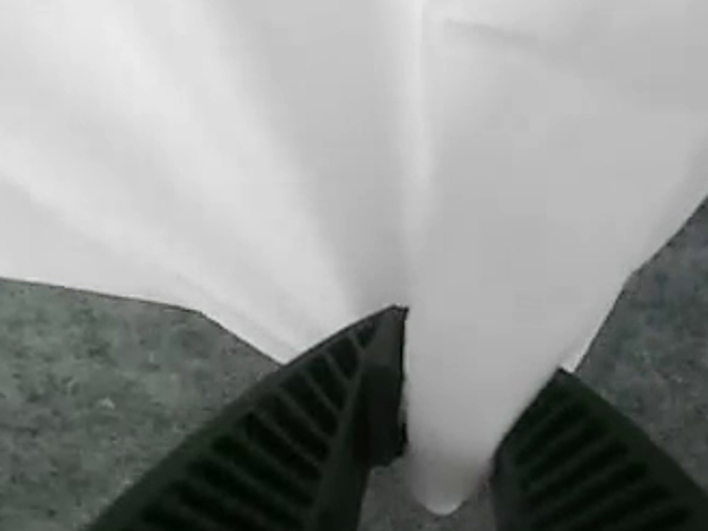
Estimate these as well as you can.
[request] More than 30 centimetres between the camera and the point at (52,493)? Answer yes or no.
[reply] no
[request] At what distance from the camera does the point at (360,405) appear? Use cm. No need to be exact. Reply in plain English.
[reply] The point at (360,405) appears at a camera distance of 12 centimetres.
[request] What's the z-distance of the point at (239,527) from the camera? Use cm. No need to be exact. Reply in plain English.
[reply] The point at (239,527) sits 10 centimetres from the camera.
